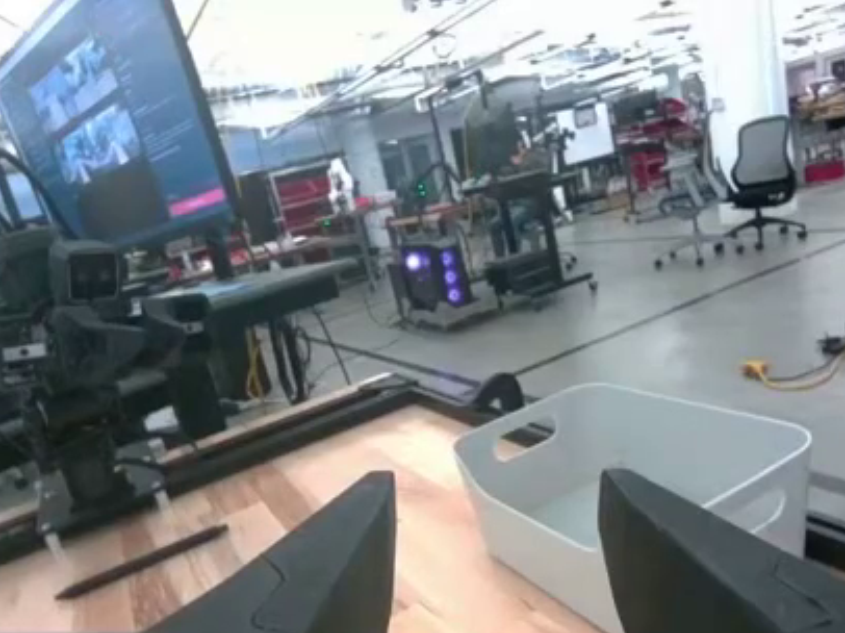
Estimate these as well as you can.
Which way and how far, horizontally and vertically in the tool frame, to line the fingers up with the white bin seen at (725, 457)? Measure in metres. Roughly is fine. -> 0.17 metres right, 0.14 metres down
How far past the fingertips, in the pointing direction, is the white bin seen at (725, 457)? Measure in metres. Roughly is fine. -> about 0.28 metres
